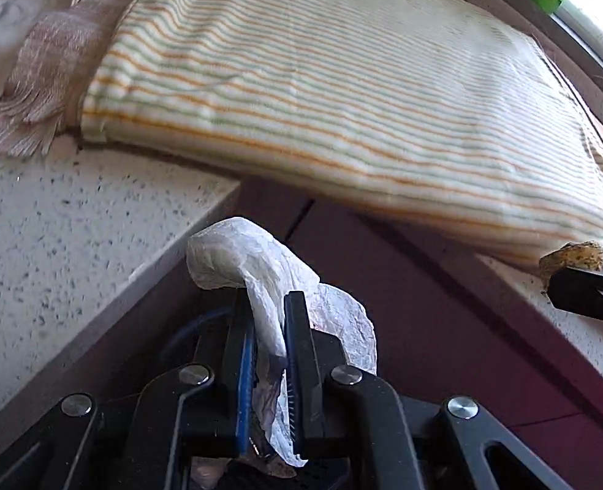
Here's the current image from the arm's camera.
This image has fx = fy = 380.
pixel 181,479 depth (cm) = 5.3
pixel of the crumpled white plastic bag = 266,273
